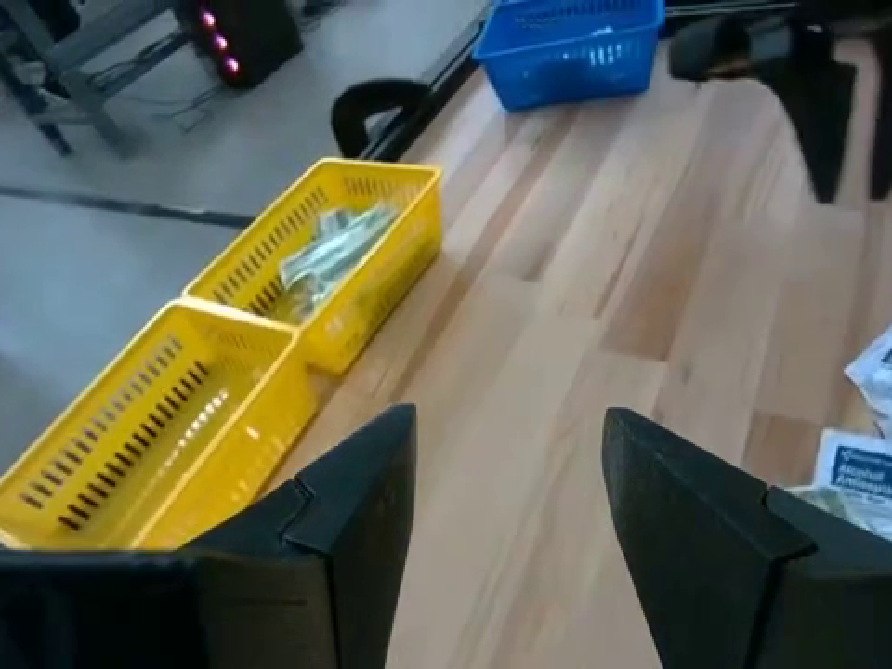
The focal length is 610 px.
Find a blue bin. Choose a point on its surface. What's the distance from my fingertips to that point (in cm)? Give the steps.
Where the fingertips would meet: at (516, 447), depth ≈ 11.0 cm
Blue bin: at (565, 49), depth ≈ 49.8 cm
Forward = object depth - fingertip depth = 49.8 - 11.0 = 38.8 cm
Right of the fingertips ≈ 7.7 cm
Down from the fingertips ≈ -26.2 cm
Distance = √(forward² + right² + down²) = √(38.8² + 7.7² + (-26.2)²) = 47.4 cm
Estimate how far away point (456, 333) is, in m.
0.38
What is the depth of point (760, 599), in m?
0.06
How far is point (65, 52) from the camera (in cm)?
275.3
